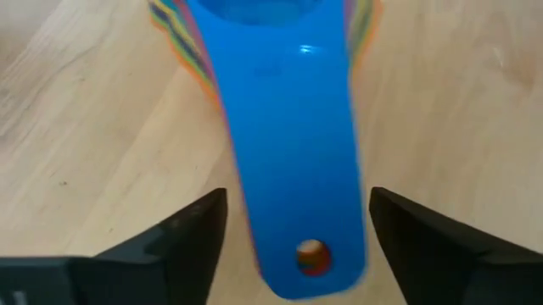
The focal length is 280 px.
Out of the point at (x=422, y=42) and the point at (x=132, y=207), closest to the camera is the point at (x=132, y=207).
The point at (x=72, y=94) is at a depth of 6 inches.
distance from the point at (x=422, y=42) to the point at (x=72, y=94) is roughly 8 inches
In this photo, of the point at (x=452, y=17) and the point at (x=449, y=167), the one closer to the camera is the point at (x=449, y=167).
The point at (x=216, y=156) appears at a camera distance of 6 inches.
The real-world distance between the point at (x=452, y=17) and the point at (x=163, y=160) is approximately 8 inches.
